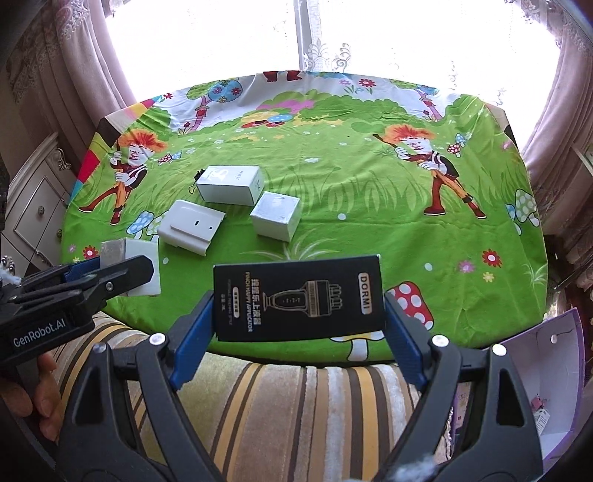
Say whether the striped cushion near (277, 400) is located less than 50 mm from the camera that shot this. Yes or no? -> no
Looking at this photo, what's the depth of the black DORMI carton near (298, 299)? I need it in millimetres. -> approx. 101 mm
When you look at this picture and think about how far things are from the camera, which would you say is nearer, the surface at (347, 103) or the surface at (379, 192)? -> the surface at (379, 192)
